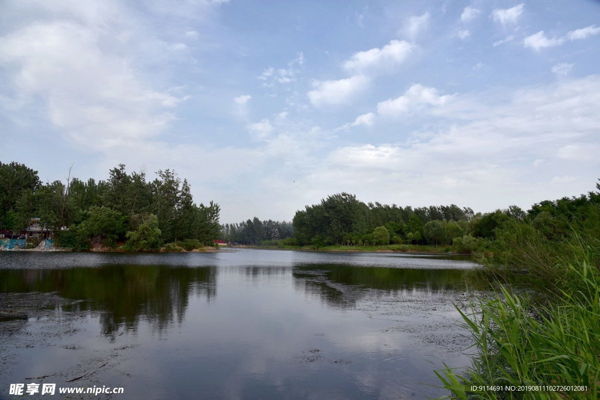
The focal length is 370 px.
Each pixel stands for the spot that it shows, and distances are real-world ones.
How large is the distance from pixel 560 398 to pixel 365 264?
49.0 metres

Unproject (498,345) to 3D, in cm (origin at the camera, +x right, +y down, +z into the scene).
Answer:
(310, 226, 573)

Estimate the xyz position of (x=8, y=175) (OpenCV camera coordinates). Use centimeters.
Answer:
(-6009, -495, 7588)

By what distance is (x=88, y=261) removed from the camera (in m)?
43.4

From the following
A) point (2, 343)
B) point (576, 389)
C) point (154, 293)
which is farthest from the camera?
point (154, 293)

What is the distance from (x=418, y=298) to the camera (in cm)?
2203

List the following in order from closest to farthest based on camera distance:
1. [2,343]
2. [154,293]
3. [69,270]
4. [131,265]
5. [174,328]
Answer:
1. [2,343]
2. [174,328]
3. [154,293]
4. [69,270]
5. [131,265]

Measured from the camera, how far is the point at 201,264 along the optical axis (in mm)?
46938

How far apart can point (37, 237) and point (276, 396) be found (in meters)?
81.1

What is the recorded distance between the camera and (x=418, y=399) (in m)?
8.03

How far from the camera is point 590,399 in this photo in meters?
4.17

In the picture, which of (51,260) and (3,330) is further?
(51,260)

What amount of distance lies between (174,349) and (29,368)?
3443 millimetres

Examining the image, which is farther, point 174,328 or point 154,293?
point 154,293

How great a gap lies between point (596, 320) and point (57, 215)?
79583 mm

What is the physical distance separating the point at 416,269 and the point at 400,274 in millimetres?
8649

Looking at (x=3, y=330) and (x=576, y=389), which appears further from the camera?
(x=3, y=330)

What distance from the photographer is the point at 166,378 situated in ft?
28.4

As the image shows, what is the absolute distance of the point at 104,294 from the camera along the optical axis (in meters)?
19.8

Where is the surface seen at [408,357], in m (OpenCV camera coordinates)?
(3.18, 4.61, 10.76)

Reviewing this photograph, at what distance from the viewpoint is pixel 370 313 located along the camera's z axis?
16953 millimetres

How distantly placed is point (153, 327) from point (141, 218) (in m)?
68.9

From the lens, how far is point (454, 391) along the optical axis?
5.43 meters
